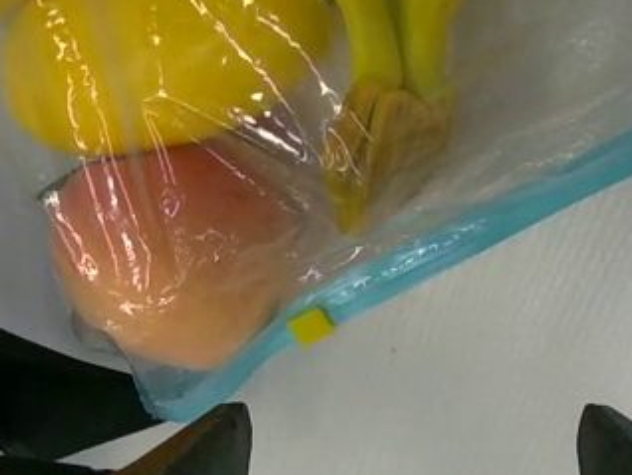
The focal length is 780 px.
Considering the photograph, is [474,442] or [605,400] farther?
[474,442]

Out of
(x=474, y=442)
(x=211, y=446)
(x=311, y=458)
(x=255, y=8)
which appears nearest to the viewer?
(x=211, y=446)

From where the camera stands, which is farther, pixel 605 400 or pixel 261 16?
pixel 605 400

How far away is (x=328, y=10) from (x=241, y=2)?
21 mm

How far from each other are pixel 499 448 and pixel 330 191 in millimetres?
118

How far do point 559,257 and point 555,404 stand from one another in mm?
52

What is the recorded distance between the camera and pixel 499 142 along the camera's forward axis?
232mm

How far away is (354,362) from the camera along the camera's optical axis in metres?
0.290

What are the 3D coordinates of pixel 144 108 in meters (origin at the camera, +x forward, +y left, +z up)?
(0.221, 0.045, 0.034)

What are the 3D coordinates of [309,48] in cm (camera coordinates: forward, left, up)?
(20.0, 0.1, 4.6)

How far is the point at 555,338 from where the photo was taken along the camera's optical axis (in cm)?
24.1

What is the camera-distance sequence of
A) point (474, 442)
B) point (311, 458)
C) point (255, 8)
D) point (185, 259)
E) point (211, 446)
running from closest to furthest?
point (211, 446) < point (255, 8) < point (185, 259) < point (474, 442) < point (311, 458)

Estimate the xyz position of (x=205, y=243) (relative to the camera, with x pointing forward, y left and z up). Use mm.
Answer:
(232, 31, -2)

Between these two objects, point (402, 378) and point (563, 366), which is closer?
point (563, 366)

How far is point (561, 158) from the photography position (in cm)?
22.2

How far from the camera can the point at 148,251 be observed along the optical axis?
23.4 centimetres

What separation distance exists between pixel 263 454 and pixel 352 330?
85 mm

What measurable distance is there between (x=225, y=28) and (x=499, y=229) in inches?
3.50

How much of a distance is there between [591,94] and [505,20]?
0.032 meters

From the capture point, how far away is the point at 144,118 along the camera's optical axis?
0.732ft

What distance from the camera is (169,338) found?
9.63 inches

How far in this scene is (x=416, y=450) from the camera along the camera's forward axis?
0.288 meters

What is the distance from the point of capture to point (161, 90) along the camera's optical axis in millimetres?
216
